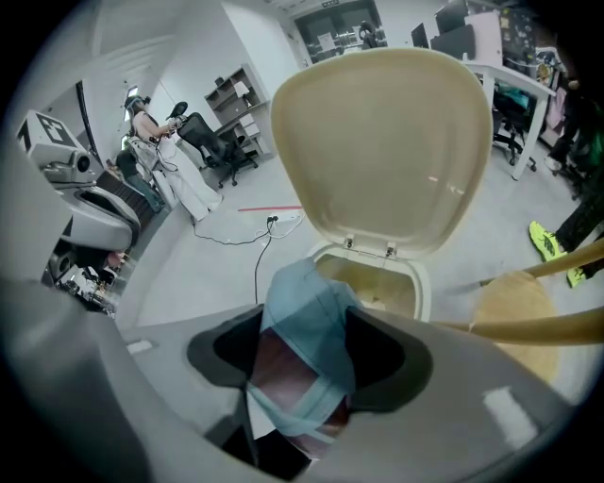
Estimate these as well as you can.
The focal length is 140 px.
From where the picture was taken, the bin at pixel x=423, y=283 is about 16 cm away.
Comparing how far the blue trash at pixel x=317, y=311 and pixel x=268, y=208 are from the camera, the farther is pixel x=268, y=208.
From the viewpoint of this photo, pixel x=365, y=263 is 22 cm away.
